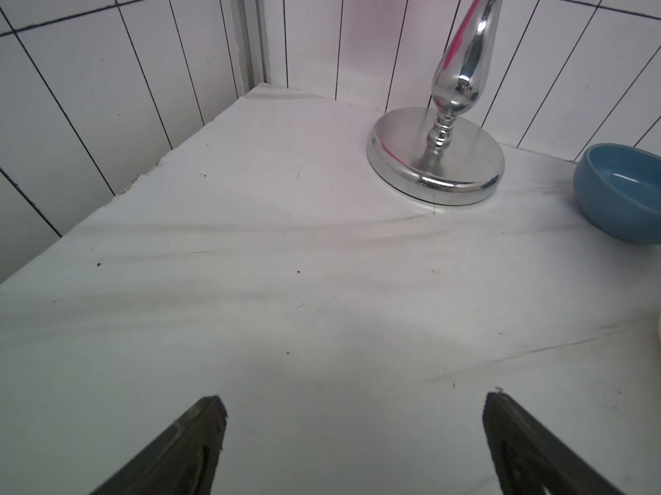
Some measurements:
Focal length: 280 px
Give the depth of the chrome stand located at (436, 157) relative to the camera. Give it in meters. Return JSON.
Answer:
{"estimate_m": 0.275}
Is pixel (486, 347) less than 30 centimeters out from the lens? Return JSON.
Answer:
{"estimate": true}
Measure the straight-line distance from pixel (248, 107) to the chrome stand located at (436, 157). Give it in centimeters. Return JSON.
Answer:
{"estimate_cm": 24.1}
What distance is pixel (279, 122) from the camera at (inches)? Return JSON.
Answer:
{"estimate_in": 13.4}
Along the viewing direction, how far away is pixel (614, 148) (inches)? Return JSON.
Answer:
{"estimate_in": 10.8}
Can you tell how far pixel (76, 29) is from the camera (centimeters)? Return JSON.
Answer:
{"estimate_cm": 23.7}
